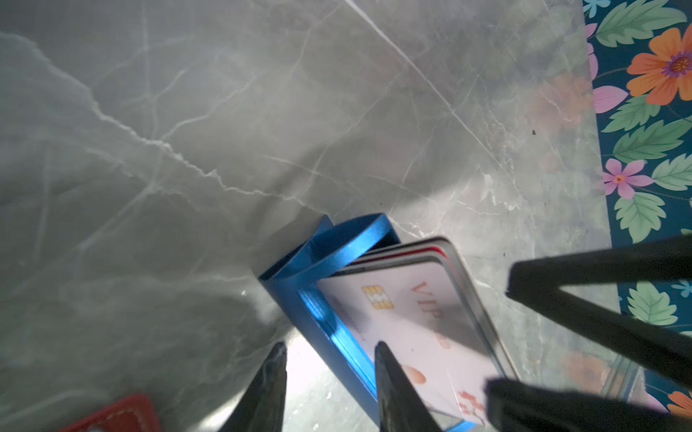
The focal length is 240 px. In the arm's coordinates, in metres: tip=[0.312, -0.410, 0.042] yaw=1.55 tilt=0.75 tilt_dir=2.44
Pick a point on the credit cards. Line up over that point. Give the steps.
Credit cards: pixel (412, 317)
Spot straight below the gripper: (331, 346)
Offset right in the image ≈ 0.018 m
Offset up in the image ≈ 0.016 m
Image right, in the arm's axes = (cos(yaw), sin(yaw)) = (cos(1.55), sin(1.55)) = (0.021, 1.000)
Image up, in the arm's axes = (-sin(yaw), cos(yaw)) = (-1.000, 0.021)
Move = offset right × image right + offset up × image up = 0.018 × (0.021, 1.000) + 0.016 × (-1.000, 0.021) = (-0.016, 0.018) m
Goal = tip + move = (0.312, -0.410) + (-0.016, 0.018) = (0.296, -0.392) m
Distance to move = √((-0.016)² + 0.018²) = 0.024 m
Lined up before moving (within 0.02 m)? 0.024 ≥ 0.02, so no
